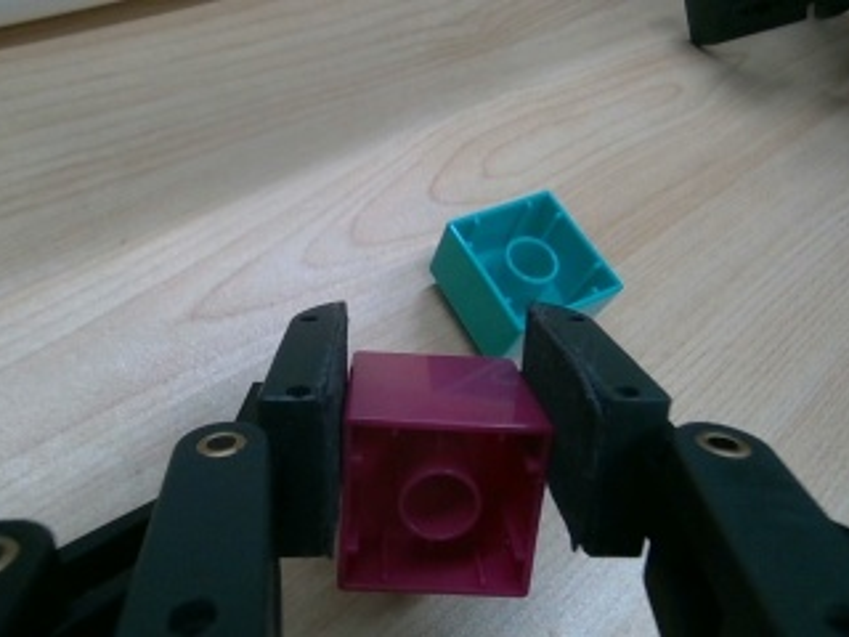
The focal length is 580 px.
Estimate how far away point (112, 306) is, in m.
0.133
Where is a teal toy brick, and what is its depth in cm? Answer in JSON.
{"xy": [518, 258], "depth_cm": 14.0}
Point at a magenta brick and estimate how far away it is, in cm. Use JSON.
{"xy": [447, 431], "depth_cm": 8.6}
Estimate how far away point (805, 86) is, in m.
0.239
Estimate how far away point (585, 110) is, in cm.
20.3
